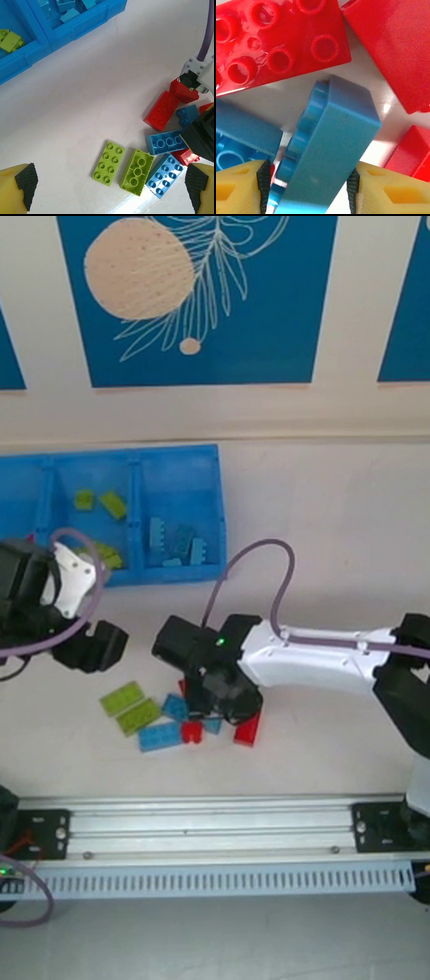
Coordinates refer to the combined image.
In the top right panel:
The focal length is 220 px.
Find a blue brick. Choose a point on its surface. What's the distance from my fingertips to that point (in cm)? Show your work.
Where the fingertips would meet: pixel (309, 170), depth: about 9.4 cm
Blue brick: pixel (323, 143), depth: about 7.6 cm
Forward = object depth - fingertip depth = 7.6 - 9.4 = -1.8 cm
Right of the fingertips: about 0.5 cm
Down from the fingertips: about -1.6 cm
Distance = sqrt(forward^2 + right^2 + down^2) = sqrt((-1.8)^2 + 0.5^2 + (-1.6)^2) = 2.5 cm
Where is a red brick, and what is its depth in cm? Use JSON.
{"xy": [256, 42], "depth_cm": 7.8}
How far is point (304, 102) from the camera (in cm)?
10.5
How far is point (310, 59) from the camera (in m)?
0.077
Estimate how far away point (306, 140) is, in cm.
8.1
